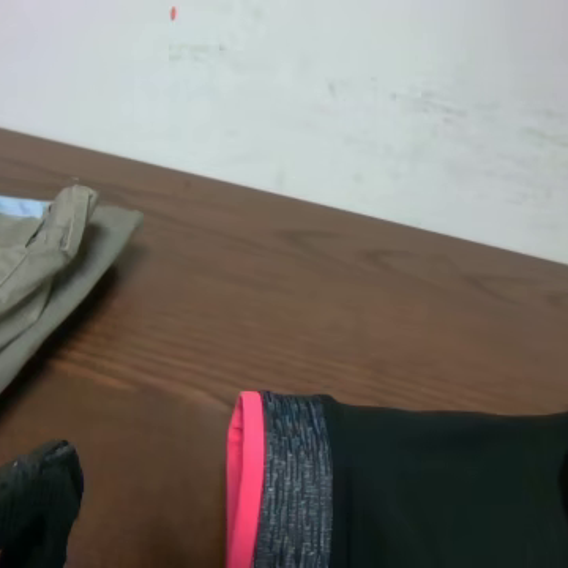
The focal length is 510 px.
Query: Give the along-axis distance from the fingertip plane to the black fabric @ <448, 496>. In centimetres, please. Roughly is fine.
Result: That'd be 14 centimetres.
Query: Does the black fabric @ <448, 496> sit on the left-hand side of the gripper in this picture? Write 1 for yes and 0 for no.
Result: 0
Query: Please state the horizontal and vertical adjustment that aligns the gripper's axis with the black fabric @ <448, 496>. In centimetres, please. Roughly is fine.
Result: Go 7 centimetres to the right and 17 centimetres down.
